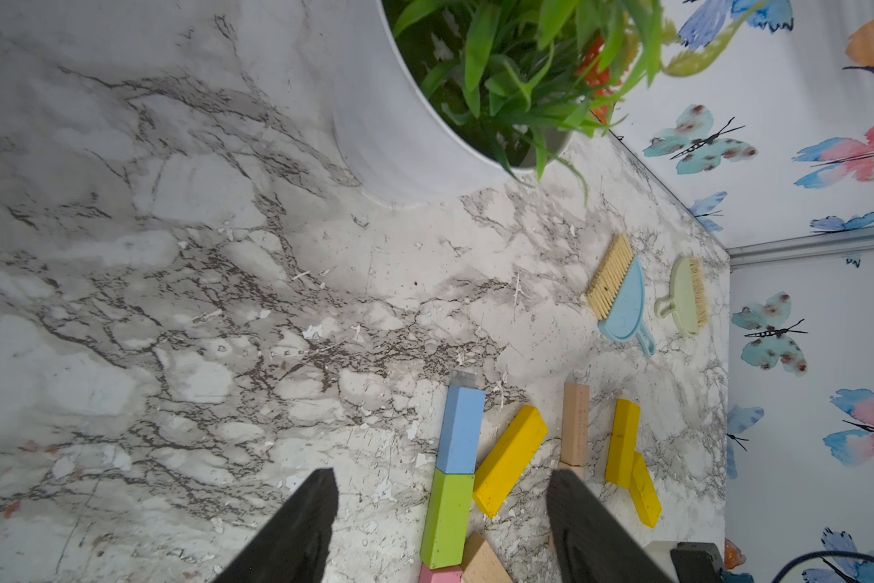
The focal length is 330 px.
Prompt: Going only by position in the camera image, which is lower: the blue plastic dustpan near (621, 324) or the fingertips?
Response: the fingertips

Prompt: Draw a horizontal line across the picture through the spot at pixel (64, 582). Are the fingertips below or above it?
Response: above

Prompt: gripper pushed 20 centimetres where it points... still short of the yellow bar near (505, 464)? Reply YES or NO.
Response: NO

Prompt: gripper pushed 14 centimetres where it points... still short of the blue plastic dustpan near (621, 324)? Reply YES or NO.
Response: YES

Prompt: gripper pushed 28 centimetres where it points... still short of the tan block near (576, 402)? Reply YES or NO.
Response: NO

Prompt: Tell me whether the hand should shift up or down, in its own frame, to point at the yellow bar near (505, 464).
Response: down

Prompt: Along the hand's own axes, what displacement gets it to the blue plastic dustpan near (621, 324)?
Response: 9.1 inches to the right, 5.1 inches down, 11.6 inches forward

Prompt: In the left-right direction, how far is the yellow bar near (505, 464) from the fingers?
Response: 2.2 inches to the right

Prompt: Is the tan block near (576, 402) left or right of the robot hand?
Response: right

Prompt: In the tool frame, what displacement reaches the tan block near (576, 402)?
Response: 5.6 inches to the right, 6.2 inches down, 7.8 inches forward

